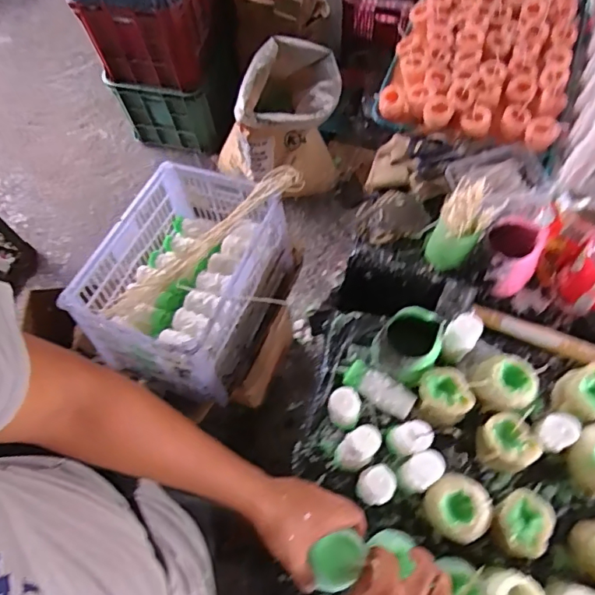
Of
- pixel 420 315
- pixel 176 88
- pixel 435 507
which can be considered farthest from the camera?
pixel 176 88

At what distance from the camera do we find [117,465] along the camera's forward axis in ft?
1.597

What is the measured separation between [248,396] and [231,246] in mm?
415

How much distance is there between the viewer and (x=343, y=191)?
1.670 m

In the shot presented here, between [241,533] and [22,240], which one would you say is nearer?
[241,533]

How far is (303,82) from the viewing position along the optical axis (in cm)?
151.1

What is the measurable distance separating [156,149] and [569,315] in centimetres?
146.5

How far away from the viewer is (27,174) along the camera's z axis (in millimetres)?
1760

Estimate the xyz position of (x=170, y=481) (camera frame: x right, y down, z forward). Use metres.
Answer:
(-0.129, 0.187, 0.506)

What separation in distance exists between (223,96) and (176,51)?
0.239 metres

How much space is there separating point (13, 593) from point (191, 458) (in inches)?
9.20

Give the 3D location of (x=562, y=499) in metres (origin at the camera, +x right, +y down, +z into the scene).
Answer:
(0.367, 0.280, 0.694)

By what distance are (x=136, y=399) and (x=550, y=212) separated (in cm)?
66.0

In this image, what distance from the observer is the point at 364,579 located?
22.21 inches

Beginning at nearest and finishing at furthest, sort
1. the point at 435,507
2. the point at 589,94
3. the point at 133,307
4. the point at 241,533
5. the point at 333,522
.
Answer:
the point at 333,522
the point at 435,507
the point at 589,94
the point at 133,307
the point at 241,533

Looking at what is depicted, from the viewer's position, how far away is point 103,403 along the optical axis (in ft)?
1.477

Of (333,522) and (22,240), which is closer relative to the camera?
(333,522)

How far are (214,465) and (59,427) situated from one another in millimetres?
162

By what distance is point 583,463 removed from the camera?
0.653 metres

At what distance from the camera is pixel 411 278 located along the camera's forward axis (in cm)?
83.9

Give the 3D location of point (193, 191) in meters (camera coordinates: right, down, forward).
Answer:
(-0.228, -0.233, 1.100)

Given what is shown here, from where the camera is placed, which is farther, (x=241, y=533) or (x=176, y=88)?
(x=176, y=88)

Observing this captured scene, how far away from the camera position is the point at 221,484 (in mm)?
518
